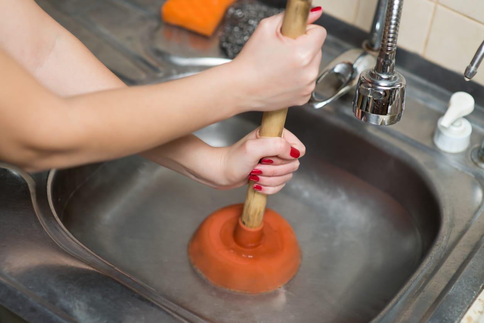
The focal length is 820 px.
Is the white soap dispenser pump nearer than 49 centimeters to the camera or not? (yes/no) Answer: no
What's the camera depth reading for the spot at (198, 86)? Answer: about 70.7 centimeters
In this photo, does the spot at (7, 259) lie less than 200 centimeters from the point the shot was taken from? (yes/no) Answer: yes
